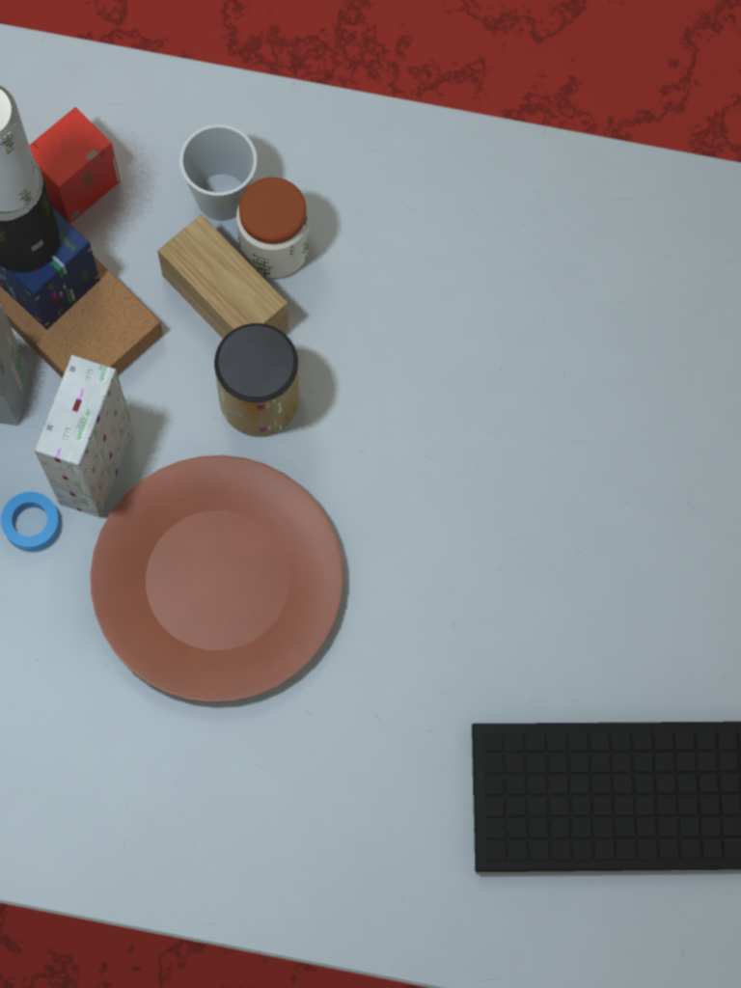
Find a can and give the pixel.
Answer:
(257,379)

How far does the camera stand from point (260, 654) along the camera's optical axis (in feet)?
5.866

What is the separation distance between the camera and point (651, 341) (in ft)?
6.192

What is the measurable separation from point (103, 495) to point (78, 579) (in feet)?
0.262

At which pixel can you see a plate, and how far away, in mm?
(216, 578), 1811 mm

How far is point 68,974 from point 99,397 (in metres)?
1.021

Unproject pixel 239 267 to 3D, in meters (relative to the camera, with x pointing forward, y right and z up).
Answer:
(1.826, -0.120, 0.207)

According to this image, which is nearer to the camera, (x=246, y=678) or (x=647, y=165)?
(x=246, y=678)

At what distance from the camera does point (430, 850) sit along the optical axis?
1756 millimetres

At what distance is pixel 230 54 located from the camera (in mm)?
2764

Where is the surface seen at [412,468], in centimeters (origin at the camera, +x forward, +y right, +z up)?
(184.7, 3.9, 2.4)

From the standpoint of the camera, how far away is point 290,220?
71.09 inches

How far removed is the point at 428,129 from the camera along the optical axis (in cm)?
193.8

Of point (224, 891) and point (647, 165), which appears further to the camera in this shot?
point (647, 165)

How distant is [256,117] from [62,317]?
11.22 inches

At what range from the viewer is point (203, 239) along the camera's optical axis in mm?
1832

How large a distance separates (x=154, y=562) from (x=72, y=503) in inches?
3.59

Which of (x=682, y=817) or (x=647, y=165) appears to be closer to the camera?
(x=682, y=817)

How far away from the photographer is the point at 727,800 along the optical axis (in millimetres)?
1758
